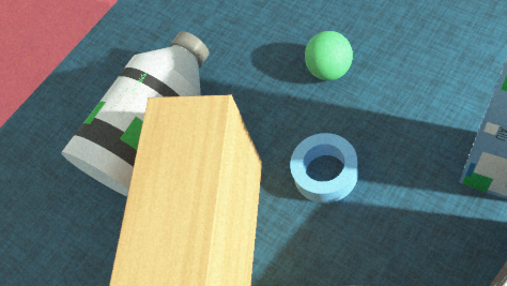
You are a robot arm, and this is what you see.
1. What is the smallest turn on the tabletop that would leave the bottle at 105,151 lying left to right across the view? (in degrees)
60
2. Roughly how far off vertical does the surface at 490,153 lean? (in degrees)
0
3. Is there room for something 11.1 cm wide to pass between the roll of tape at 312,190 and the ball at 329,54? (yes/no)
No
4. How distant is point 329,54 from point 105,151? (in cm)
18.5
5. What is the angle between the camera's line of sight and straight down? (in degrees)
32
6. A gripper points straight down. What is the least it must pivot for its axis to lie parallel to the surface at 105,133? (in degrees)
79
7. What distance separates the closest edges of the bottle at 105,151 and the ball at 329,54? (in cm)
8.1
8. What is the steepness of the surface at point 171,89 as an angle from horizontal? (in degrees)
48
